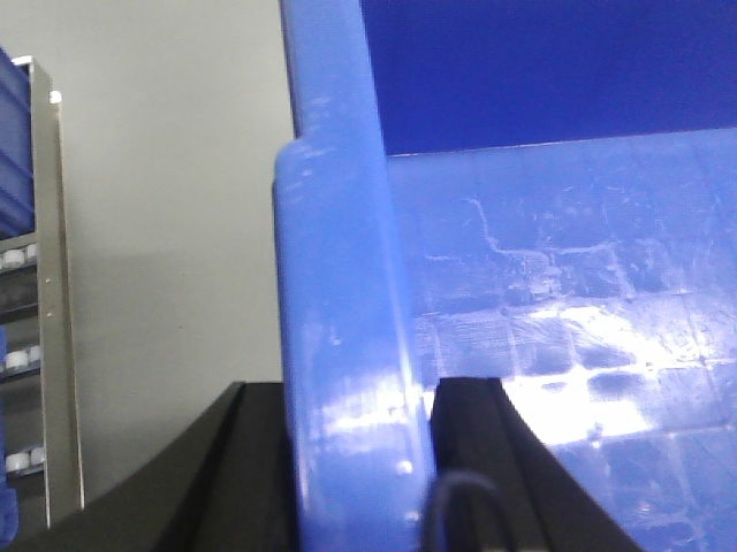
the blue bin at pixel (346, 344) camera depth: 0.09 m
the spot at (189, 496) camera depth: 0.07 m
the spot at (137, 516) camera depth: 0.07 m
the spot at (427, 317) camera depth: 0.28 m
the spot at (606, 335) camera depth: 0.27 m
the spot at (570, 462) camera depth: 0.26 m
